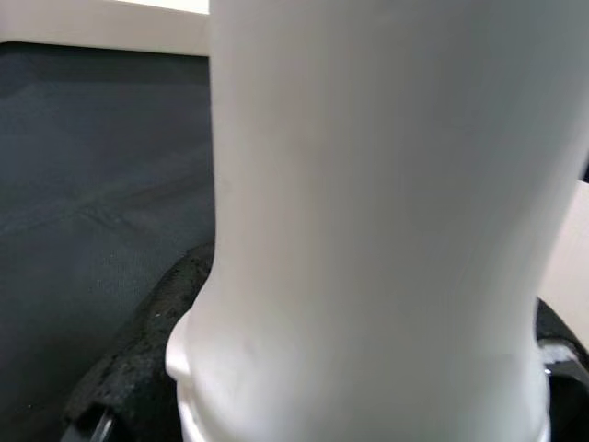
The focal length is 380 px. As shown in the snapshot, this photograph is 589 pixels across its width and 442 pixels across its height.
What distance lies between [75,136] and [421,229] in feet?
0.83

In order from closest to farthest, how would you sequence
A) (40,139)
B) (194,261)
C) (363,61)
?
(363,61), (194,261), (40,139)

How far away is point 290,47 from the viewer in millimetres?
42

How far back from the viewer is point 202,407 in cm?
5.7

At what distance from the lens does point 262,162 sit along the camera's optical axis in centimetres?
4.6

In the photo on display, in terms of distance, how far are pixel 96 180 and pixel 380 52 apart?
0.746 feet

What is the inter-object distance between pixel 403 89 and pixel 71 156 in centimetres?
24.2

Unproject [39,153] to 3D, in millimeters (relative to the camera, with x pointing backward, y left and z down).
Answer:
(-219, 152, -40)

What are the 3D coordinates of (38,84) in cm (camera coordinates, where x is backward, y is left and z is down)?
(-24.5, 17.0, -9.0)

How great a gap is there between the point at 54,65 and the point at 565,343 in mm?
318

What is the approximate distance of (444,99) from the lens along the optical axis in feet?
0.13

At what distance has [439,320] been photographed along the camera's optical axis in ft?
0.17

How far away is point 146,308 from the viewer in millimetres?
66

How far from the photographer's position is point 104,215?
0.21m

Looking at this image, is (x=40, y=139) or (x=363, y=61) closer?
(x=363, y=61)

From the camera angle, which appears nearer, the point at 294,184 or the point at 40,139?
the point at 294,184

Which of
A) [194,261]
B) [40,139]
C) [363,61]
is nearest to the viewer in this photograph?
[363,61]

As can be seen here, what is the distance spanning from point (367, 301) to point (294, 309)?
1.3 centimetres

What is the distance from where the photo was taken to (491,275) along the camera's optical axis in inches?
2.10

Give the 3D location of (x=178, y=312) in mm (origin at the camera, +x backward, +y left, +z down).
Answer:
(-64, 20, 16)

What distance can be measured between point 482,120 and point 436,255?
0.67 inches

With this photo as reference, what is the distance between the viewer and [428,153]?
0.04 metres

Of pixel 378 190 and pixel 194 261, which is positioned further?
pixel 194 261
